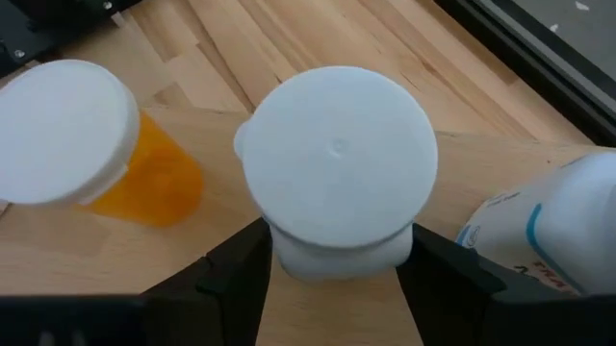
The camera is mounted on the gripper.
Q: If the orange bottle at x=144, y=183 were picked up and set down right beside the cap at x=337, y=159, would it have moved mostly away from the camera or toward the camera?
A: Toward the camera.
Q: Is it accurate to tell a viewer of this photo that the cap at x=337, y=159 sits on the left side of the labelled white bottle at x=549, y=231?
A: Yes.
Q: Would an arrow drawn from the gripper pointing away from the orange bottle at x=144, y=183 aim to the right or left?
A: Right.
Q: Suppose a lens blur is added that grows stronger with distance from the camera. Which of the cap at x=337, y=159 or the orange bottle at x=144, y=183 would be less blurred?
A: The cap.
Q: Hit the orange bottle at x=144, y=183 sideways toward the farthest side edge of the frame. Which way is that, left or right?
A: Right.
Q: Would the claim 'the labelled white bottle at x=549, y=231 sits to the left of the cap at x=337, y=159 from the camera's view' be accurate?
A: No.
